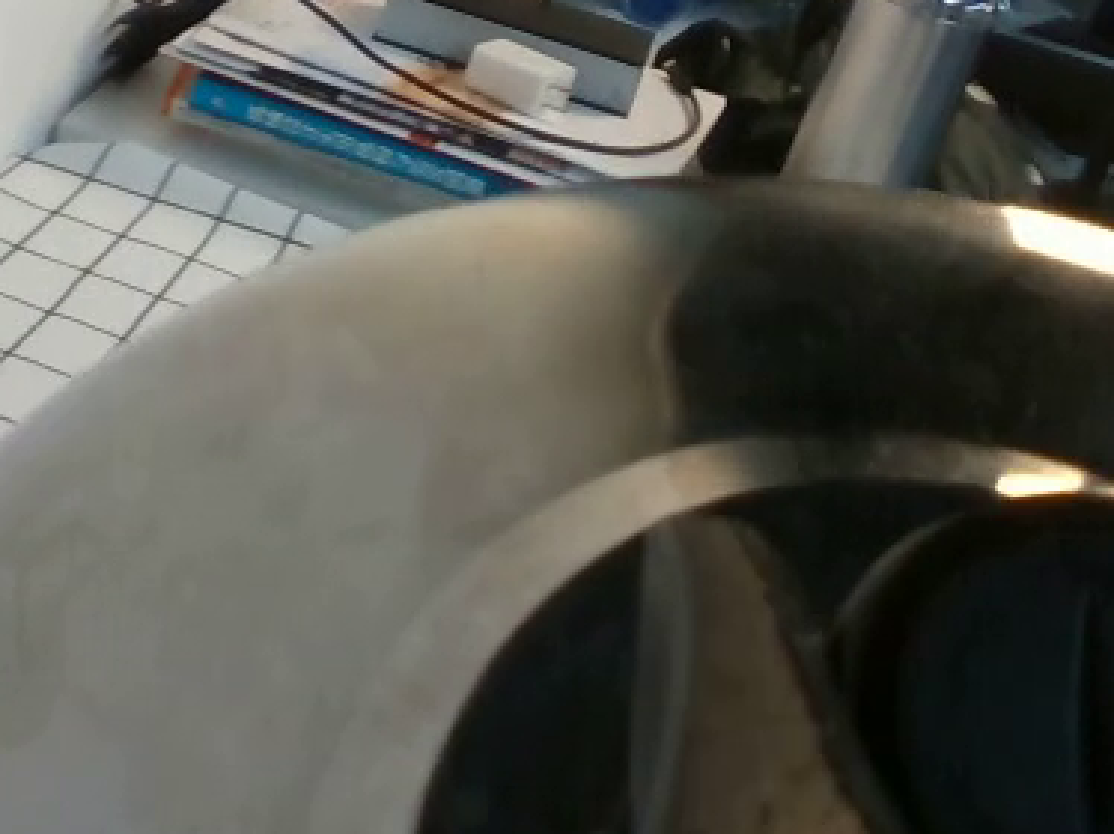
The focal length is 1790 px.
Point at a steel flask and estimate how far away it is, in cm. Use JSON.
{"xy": [898, 49], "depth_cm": 146.9}
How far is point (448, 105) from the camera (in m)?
1.372
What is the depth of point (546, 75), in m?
1.409
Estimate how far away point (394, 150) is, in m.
1.295
